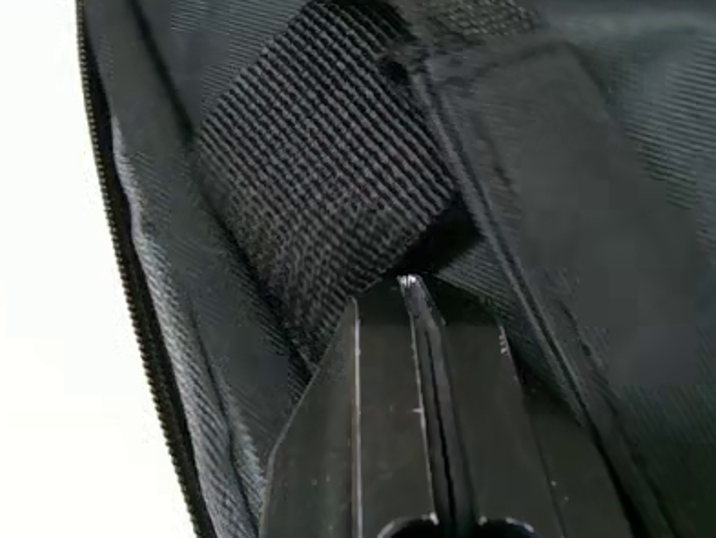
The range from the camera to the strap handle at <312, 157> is 4.0 inches.
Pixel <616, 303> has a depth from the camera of 3.3 inches.
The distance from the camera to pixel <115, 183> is 5.0 inches.
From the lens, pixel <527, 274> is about 3.3 inches away.
